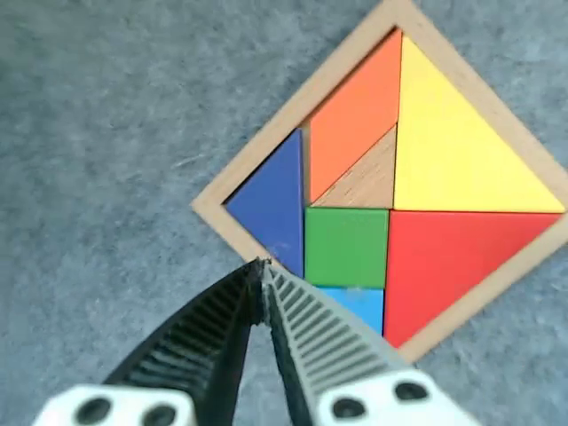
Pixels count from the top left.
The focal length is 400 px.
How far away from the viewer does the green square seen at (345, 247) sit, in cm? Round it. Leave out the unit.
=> 17
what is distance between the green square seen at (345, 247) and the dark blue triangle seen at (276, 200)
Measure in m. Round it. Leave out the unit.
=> 0.04
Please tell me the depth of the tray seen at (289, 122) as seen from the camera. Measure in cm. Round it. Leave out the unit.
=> 17
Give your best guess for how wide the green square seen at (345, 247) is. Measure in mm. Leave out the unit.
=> 35
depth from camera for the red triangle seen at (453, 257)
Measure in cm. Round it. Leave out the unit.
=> 17
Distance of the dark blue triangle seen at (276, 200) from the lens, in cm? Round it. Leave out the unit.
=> 18
